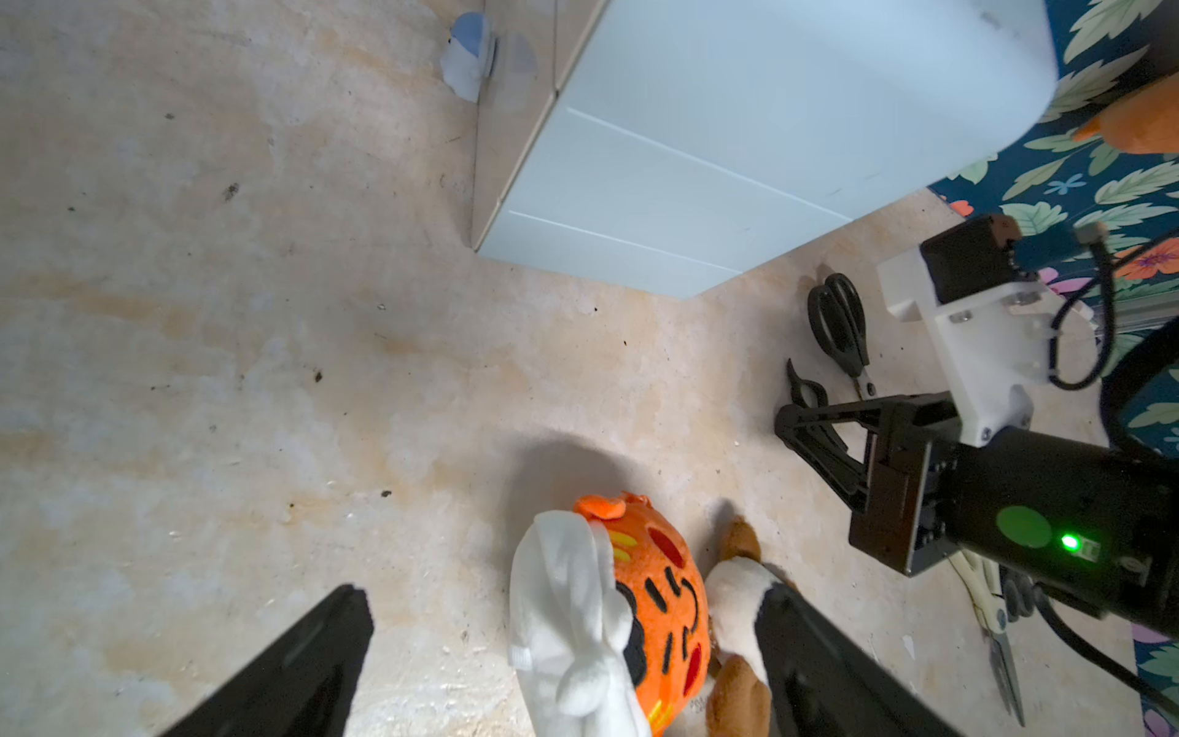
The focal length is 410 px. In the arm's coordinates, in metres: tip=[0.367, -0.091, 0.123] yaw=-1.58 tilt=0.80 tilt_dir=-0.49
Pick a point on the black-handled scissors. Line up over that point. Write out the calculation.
Black-handled scissors: pixel (832, 300)
Spot straight below the gripper: (469, 538)
Error right in the picture ≈ 0.265 m
Error up in the picture ≈ 0.146 m
Picture right, in the arm's axes = (cos(yaw), sin(yaw)) = (cos(-1.58), sin(-1.58)) = (-0.009, -1.000)
Picture up, in the arm's axes = (-sin(yaw), cos(yaw)) = (1.000, -0.009)
Move = error right × picture right + error up × picture up = 0.265 × (-0.009, -1.000) + 0.146 × (1.000, -0.009) = (0.144, -0.266) m
Goal = tip + move = (0.367, -0.091) + (0.144, -0.266) = (0.511, -0.357) m
Distance to move = √(0.144² + (-0.266)²) = 0.302 m
Lined up before the move (within 0.02 m)? 0.302 ≥ 0.02, so no
